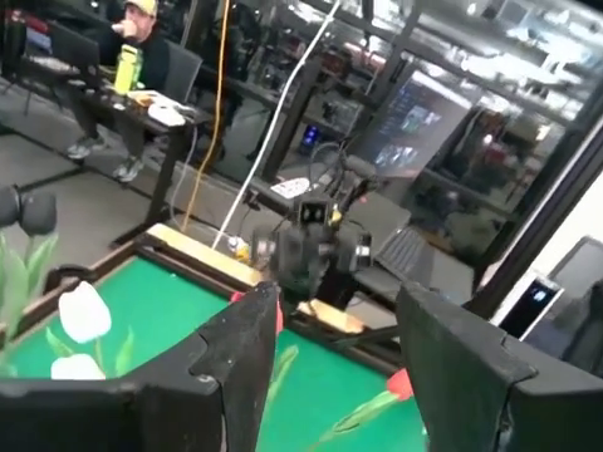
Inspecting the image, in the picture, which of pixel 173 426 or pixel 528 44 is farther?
pixel 528 44

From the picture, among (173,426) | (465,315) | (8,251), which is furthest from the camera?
(8,251)

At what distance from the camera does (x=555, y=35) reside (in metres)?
3.22

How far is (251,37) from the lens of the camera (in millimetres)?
3553

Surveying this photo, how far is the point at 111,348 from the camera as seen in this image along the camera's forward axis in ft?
2.23

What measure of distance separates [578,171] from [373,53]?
3.03m

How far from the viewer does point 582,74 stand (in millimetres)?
3246

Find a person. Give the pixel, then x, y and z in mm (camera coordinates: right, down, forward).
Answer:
(135, 25), at (-1071, -1288, 2610)

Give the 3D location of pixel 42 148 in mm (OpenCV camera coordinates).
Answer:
(-1883, -560, 2936)

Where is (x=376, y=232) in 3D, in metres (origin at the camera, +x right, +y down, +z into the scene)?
(0.246, 0.023, 1.342)

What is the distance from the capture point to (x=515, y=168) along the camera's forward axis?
358.8 centimetres

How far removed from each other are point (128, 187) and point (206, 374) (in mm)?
3157

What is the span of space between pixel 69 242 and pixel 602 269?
3071 millimetres

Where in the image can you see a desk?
(158, 128)

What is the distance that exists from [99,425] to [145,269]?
91.6cm

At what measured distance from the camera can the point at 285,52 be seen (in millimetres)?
3562

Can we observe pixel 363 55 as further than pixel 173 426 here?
Yes

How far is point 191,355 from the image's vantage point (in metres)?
0.07

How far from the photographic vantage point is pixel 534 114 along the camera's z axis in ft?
11.22
